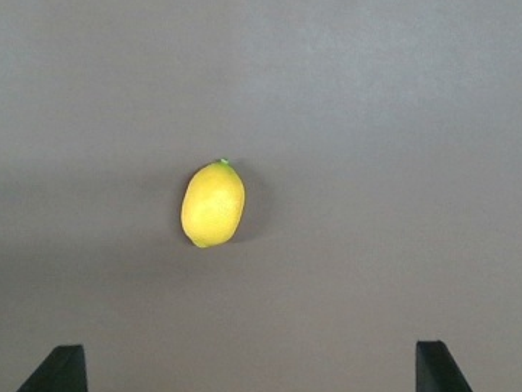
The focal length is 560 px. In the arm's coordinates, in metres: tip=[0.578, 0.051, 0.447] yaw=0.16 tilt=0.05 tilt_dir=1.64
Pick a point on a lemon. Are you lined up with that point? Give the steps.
Lemon: pixel (214, 198)
Going straight down, the gripper lands at: (274, 175)
Gap right in the picture ≈ -0.058 m
Gap up in the picture ≈ -0.016 m
Picture right, in the arm's axes = (cos(yaw), sin(yaw)) = (cos(0.16), sin(0.16)) = (0.987, 0.159)
Picture up, in the arm's axes = (-sin(yaw), cos(yaw)) = (-0.159, 0.987)
Move = gap right × picture right + gap up × picture up = -0.058 × (0.987, 0.159) + (-0.016) × (-0.159, 0.987) = (-0.055, -0.025) m
New position = tip + move = (0.578, 0.051) + (-0.055, -0.025) = (0.523, 0.026) m
Length of the move = √((-0.055)² + (-0.025)²) = 0.060 m
Lined up (within 0.02 m)? 0.060 ≥ 0.02, so no
